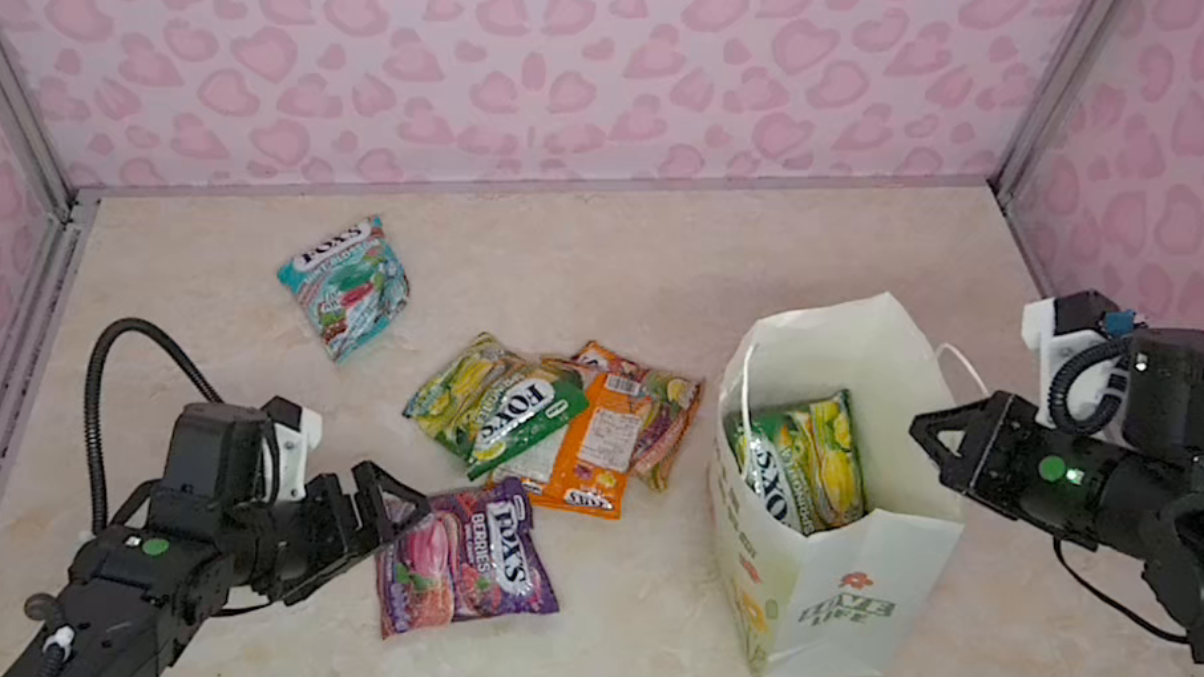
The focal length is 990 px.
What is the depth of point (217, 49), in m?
1.105
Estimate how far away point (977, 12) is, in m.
1.092
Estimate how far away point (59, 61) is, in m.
1.114
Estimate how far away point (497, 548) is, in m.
0.895
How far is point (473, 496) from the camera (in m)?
0.928
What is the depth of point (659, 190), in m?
1.240
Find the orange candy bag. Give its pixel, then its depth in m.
(630, 422), 0.964 m
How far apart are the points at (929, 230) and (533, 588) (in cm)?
68.6
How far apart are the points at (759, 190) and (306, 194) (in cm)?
56.9
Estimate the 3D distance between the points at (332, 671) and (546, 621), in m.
0.192
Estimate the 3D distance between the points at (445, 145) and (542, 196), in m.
0.135
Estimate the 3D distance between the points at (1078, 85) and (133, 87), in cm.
107.7
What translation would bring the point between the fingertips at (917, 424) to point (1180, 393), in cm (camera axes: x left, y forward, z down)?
-4.8, -19.5, -4.6
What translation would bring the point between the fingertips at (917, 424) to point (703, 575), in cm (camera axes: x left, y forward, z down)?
10.3, 21.5, 17.1
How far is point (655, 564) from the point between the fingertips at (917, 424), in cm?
31.4
